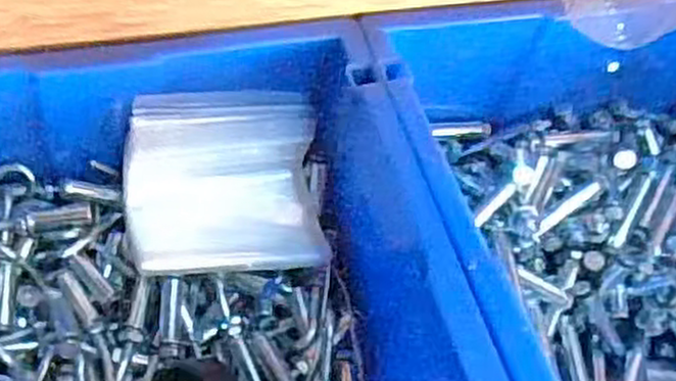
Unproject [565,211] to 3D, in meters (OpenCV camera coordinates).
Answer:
(0.139, 0.015, 0.518)

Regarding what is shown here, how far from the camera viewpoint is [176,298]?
428 millimetres

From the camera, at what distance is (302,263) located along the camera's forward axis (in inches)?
17.95

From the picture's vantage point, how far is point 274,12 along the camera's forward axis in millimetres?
438

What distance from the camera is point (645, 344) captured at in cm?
52.7

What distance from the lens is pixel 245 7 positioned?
0.431 metres

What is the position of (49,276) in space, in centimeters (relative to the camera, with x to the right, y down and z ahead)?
(-16.5, 4.9, 42.9)

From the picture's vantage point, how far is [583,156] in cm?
53.5

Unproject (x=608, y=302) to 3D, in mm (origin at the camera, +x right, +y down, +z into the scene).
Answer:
(168, 72, 522)

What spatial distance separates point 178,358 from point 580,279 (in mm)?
264

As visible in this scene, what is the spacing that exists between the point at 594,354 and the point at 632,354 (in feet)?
0.071

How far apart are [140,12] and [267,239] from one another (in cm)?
14.8

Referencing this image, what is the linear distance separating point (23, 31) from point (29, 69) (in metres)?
0.041

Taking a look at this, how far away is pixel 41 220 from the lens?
43.4cm

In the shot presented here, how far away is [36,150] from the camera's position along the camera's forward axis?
17.75 inches

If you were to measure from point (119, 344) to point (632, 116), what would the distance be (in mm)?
377

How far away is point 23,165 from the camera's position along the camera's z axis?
0.444 meters
